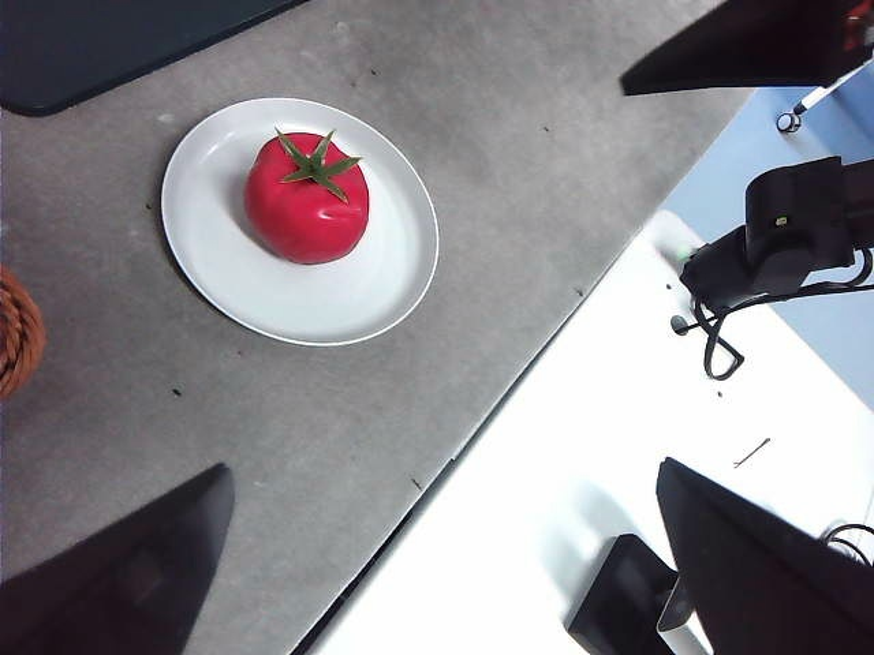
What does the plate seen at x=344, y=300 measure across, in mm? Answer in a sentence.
The plate seen at x=344, y=300 has a width of 187 millimeters.
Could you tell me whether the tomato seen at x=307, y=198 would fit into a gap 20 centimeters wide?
yes
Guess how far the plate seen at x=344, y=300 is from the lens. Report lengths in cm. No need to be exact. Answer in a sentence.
From the lens, the plate seen at x=344, y=300 is about 43 centimeters away.
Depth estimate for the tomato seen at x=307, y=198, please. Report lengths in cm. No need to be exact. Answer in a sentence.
The camera sees the tomato seen at x=307, y=198 at a depth of 38 centimeters.
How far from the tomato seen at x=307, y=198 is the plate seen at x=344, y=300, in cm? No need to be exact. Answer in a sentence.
The plate seen at x=344, y=300 and the tomato seen at x=307, y=198 are 8 centimeters apart.
